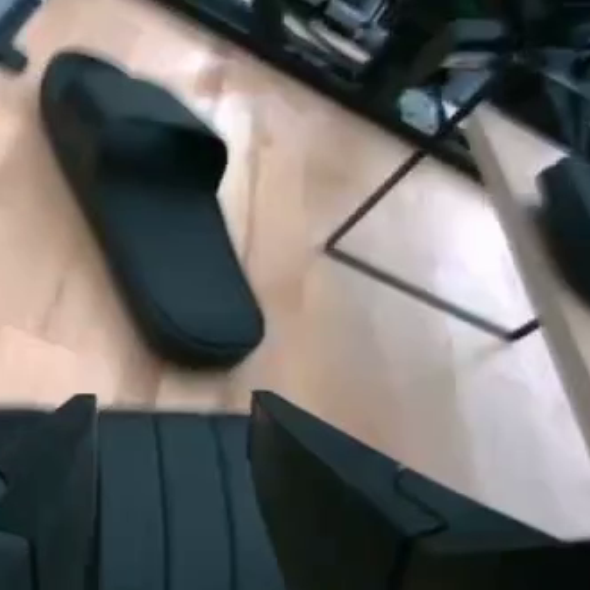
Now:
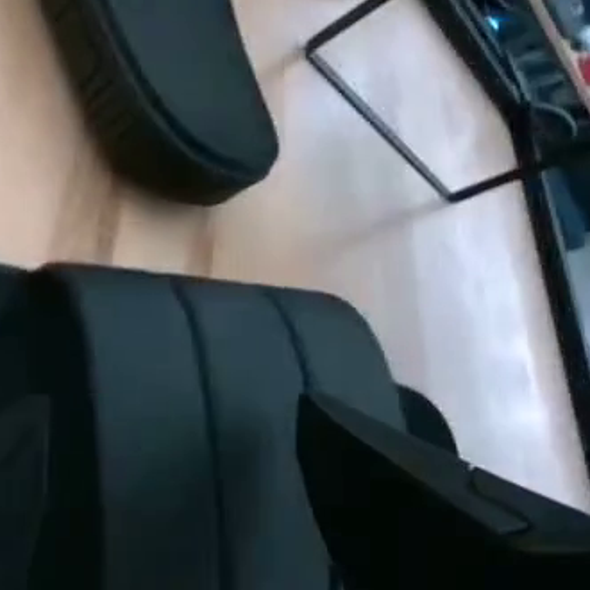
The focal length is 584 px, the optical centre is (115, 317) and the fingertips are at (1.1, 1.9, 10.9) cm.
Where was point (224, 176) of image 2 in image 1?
[223, 354]
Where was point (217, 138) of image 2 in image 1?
[216, 331]
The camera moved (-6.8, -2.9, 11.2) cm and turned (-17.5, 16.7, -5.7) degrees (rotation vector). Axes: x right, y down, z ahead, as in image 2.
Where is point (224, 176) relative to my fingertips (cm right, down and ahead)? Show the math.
Match in image 1: (223, 354)
Lens distortion: small
Corrected for the turn = (223, 354) rotated by (17.5, -16.7, 5.7) degrees = (56, 175)
Parallax in x = 56 - 224 = -168 px
Pixels from centre = 56 - 115 = -59 px
Depth = (focal length * move right - pixels from centre * move ahead) / parallax = (584 * (-6.8) - (-59) * 11.2) / (-168) = (-3971.2 - (-660.8)) / (-168) = -3310.4 / (-168) = 19.7 cm
Right of the camera = (x - centre x) * depth / focal length = (224 - 115) * 19.7 / 584 = 3.7 cm
Down from the camera = (y - centre y) * depth / focal length = (176 - 317) * 19.7 / 584 = -4.8 cm
Offset = (right, down, depth) - fingertips = (3.7, -4.8, 19.7) - (1.1, 1.9, 10.9) = (2.6, -6.7, 8.8) cm
Would closing now pinch that exact spot? no
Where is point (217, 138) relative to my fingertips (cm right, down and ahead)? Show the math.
Match in image 1: (216, 331)
Lens distortion: small
Corrected for the turn = (216, 331) rotated by (17.5, -16.7, 5.7) degrees = (51, 149)
Parallax in x = 51 - 217 = -166 px
Pixels from centre = 51 - 115 = -64 px
Depth = (focal length * move right - pixels from centre * move ahead) / parallax = (584 * (-6.8) - (-64) * 11.2) / (-166) = (-3971.2 - (-716.8)) / (-166) = -3254.4 / (-166) = 19.6 cm
Right of the camera = (x - centre x) * depth / focal length = (217 - 115) * 19.6 / 584 = 3.4 cm
Down from the camera = (y - centre y) * depth / focal length = (138 - 317) * 19.6 / 584 = -6.0 cm
Offset = (right, down, depth) - fingertips = (3.4, -6.0, 19.6) - (1.1, 1.9, 10.9) = (2.3, -7.9, 8.7) cm
Would closing now pinch that exact spot? no
